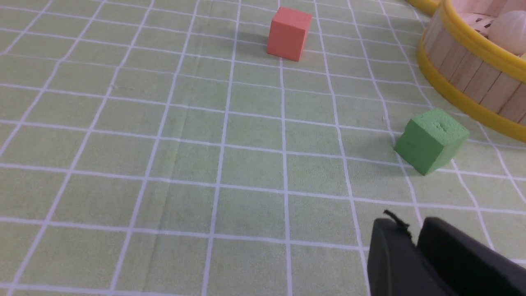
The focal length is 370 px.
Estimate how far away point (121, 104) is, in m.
0.310
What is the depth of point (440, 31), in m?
0.403
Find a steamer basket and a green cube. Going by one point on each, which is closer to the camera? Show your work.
Steamer basket: pixel (474, 72), depth ≈ 36.3 cm
Green cube: pixel (433, 137), depth ≈ 29.2 cm
Comparison: 29.2 < 36.3
Answer: green cube
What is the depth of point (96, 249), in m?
0.221
